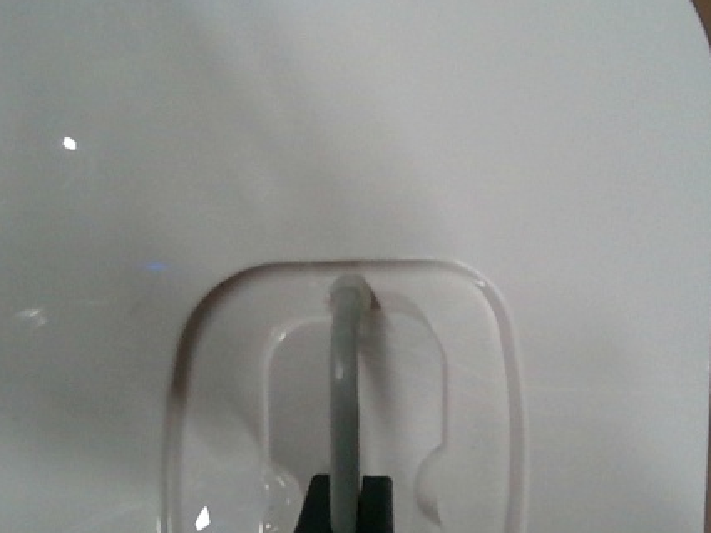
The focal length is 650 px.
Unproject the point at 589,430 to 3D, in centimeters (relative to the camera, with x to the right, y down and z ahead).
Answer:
(6.9, 4.8, 18.5)

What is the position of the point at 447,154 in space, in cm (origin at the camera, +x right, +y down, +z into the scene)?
(2.5, -3.0, 17.5)

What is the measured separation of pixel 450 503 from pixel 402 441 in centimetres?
2.3

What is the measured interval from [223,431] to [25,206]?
0.244 ft

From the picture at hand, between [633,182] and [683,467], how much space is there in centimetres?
8.7

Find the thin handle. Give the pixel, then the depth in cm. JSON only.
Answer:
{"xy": [343, 386], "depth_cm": 15.0}

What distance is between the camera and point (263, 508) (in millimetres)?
174

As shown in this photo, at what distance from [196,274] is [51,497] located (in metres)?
0.066

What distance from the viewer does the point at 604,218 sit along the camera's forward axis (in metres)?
0.181

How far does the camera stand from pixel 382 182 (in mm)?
174

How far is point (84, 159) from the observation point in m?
0.162

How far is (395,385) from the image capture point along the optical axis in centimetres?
18.1

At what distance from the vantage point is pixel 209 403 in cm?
17.3

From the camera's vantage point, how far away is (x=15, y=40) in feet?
0.512

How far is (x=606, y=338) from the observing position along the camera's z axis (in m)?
0.184
